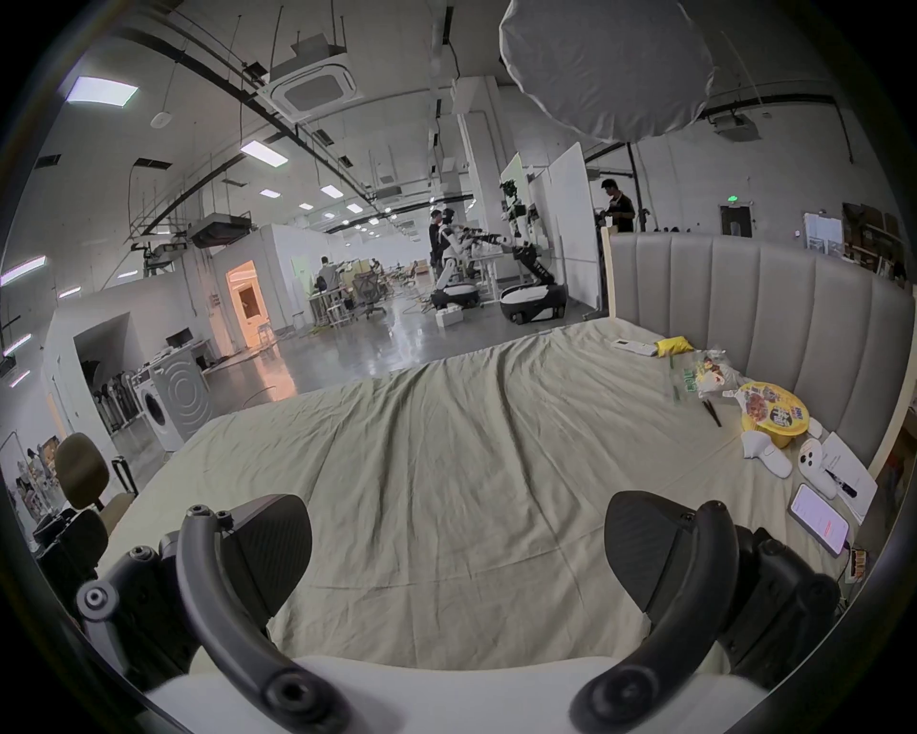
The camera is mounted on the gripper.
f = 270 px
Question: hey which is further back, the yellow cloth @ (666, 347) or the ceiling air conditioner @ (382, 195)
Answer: the ceiling air conditioner

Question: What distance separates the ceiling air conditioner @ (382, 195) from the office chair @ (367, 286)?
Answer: around 376 cm

